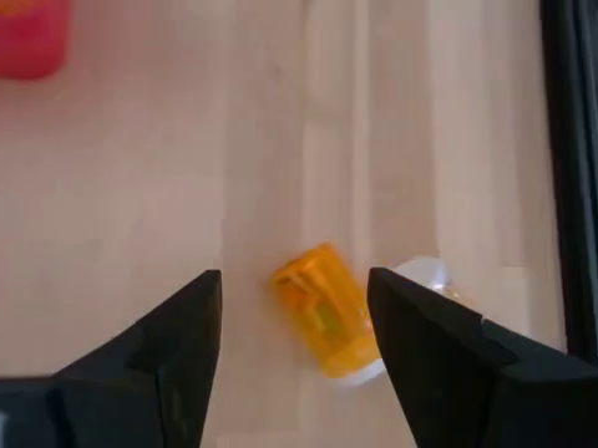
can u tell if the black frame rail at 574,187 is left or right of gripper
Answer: Easy: right.
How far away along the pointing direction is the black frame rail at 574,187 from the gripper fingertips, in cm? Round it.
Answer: Still 18 centimeters.
